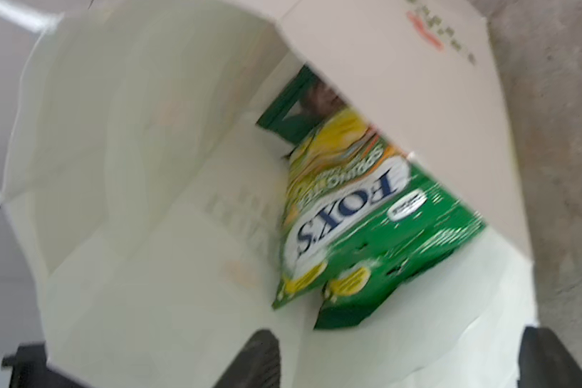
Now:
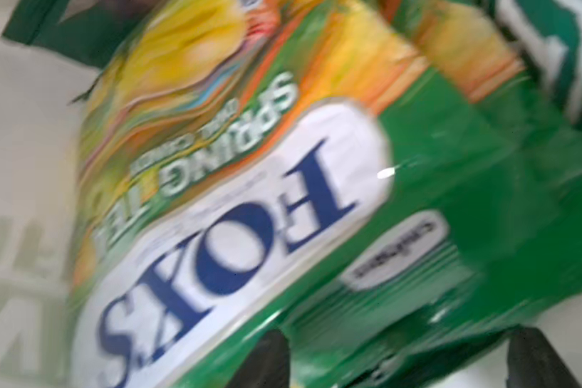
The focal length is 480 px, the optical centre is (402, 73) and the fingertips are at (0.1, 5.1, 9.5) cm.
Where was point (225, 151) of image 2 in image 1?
[353, 173]
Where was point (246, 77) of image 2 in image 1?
[364, 147]
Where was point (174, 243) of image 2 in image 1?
[331, 202]
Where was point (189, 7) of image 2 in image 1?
[343, 117]
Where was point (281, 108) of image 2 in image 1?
[376, 158]
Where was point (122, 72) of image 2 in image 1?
[312, 142]
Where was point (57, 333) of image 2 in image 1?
[274, 243]
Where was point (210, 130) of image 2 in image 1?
[348, 166]
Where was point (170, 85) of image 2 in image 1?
[333, 148]
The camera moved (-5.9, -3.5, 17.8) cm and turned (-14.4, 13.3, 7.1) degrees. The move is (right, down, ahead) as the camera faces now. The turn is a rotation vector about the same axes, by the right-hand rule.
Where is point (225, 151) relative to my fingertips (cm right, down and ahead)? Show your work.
Match in image 1: (353, 173)
Lens distortion: small, but non-square pixels can throw off triangulation
Depth by eye ≈ 13.5 cm
Right of the camera ≈ -5.0 cm
Down from the camera ≈ 2.0 cm
From the fingertips = (right, down, depth) − fingertips = (-5.0, 2.0, 13.5) − (0.1, 5.1, 9.5) = (-5.1, -3.1, 4.0) cm
If I closed now, would that point be between the fingertips? no
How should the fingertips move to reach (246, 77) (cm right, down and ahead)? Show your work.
Match in image 1: (364, 147)
Lens distortion: small, but non-square pixels can throw off triangulation
Depth by eye ≈ 14.6 cm
Right of the camera = (x − centre x) × depth / focal length = (246 − 402) × 14.6 / 480 = -4.7 cm
Down from the camera = (y − centre y) × depth / focal length = (77 − 73) × 14.6 / 480 = 0.1 cm
From the fingertips = (right, down, depth) − fingertips = (-4.7, 0.1, 14.6) − (0.1, 5.1, 9.5) = (-4.8, -5.0, 5.1) cm
If I closed now, would that point be between the fingertips? no
